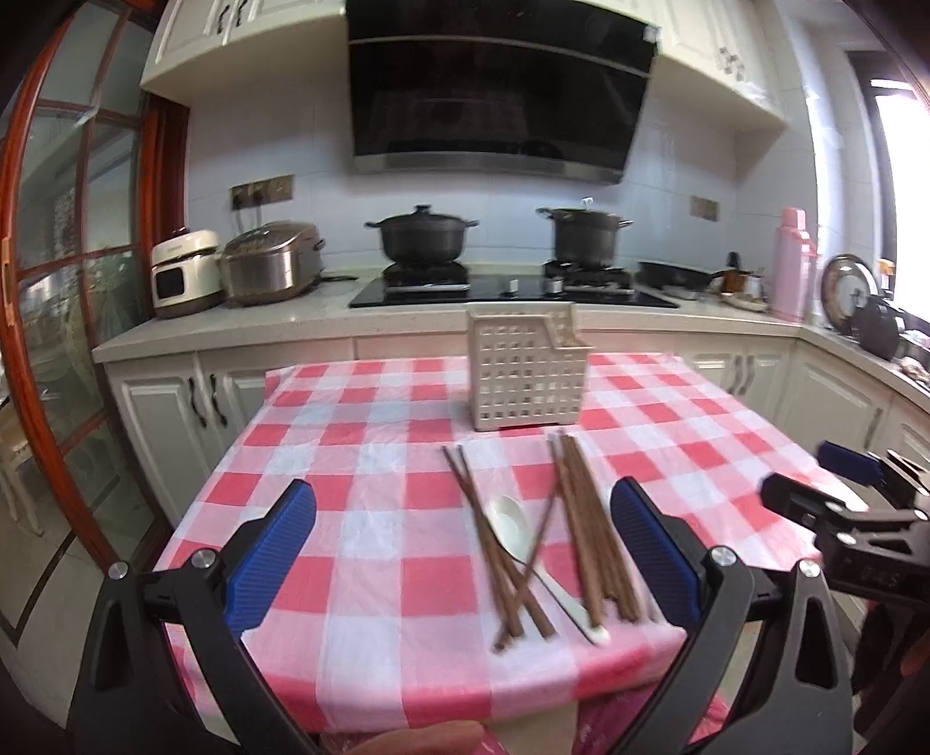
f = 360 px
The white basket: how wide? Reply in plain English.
It measures about 14.3 centimetres.

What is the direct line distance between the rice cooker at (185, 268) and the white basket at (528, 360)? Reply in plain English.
It comes to 94.7 centimetres.

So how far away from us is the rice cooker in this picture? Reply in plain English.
Roughly 73.6 centimetres.

